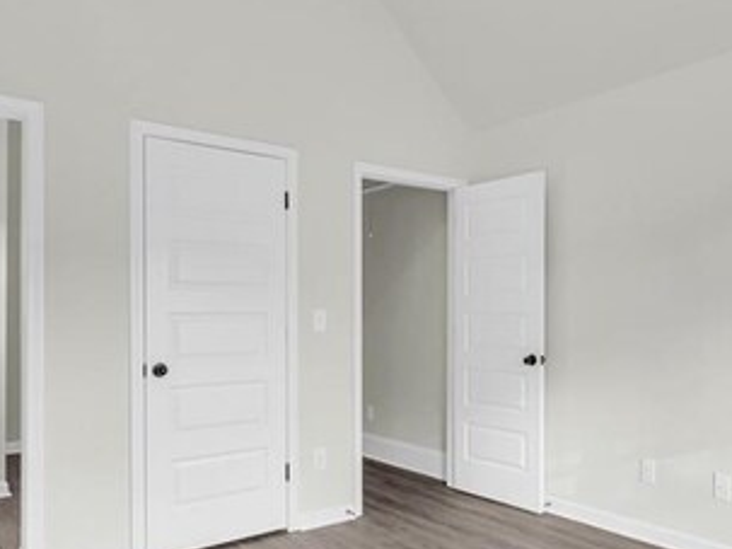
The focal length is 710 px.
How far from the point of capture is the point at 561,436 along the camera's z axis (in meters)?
4.15

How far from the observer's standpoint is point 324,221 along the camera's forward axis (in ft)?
13.8

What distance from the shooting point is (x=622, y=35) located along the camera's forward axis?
3572 millimetres

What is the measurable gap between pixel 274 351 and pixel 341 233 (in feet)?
2.62

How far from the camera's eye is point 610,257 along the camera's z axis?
3891mm

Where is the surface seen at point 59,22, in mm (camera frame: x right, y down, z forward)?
(-1340, -1121, 3508)

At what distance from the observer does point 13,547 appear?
13.4ft

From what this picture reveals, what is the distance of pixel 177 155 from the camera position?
12.3 feet

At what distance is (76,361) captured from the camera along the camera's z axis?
11.3 ft

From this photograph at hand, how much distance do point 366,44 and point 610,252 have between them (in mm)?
1943

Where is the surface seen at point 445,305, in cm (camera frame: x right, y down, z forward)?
(62, 24, 525)

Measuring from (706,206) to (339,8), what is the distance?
2.41 metres

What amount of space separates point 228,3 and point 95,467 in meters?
2.42

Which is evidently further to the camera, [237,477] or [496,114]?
[496,114]

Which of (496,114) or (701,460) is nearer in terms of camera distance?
(701,460)

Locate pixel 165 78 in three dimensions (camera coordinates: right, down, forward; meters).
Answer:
(-0.95, -0.96, 3.75)

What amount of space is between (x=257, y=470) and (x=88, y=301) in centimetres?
124

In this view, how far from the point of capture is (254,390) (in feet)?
12.9

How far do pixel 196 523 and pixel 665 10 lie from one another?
3.47 meters

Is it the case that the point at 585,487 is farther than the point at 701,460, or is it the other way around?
the point at 585,487

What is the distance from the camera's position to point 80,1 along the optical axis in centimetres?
356
